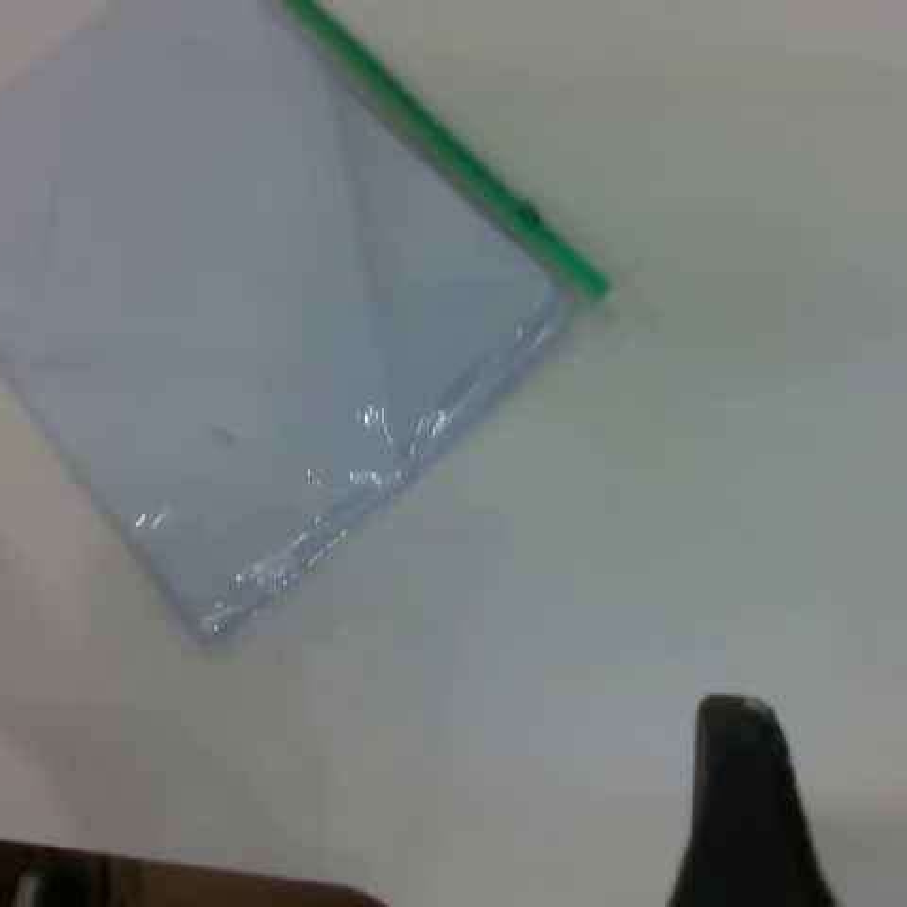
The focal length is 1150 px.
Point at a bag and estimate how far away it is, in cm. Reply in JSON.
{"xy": [240, 320], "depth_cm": 53.7}
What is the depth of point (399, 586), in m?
0.490
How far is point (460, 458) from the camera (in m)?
0.502
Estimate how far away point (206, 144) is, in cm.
56.8
